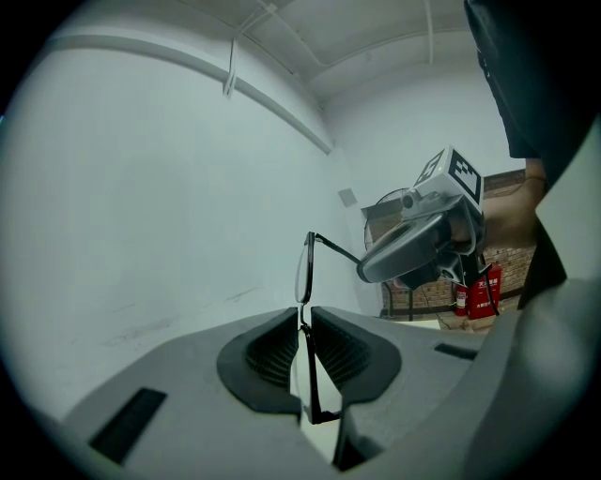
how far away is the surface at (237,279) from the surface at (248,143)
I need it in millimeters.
approximately 627 millimeters
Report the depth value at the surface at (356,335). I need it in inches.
approximately 2.6 inches
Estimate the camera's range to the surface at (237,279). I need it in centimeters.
approximately 45.9 centimeters
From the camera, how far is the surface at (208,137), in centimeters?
approximately 43.0 centimeters
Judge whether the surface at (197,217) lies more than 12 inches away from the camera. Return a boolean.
true
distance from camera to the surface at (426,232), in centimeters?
approximately 10.8 centimeters
